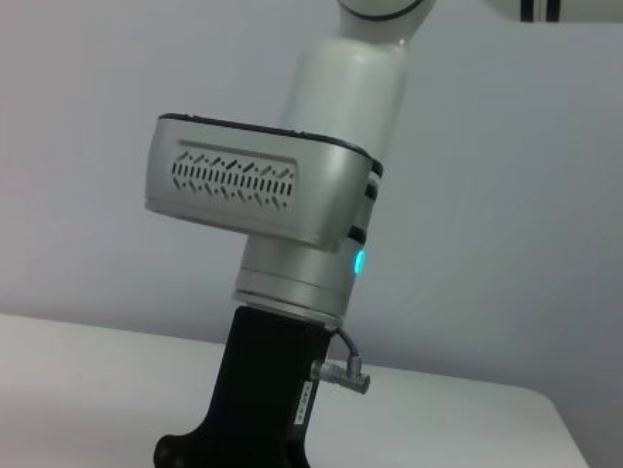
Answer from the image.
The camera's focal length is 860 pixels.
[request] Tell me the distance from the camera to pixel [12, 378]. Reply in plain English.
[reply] The estimated depth of pixel [12, 378] from the camera is 0.668 m.
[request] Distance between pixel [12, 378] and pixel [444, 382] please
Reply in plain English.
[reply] Going straight from pixel [12, 378] to pixel [444, 382] covers 0.370 m.
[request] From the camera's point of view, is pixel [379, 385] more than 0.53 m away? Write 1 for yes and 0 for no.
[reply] 1
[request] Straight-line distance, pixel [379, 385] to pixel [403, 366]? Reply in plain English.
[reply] Between pixel [379, 385] and pixel [403, 366], the distance is 0.069 m.
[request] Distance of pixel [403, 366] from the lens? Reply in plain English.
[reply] Pixel [403, 366] lies at roughly 0.814 m from the camera.
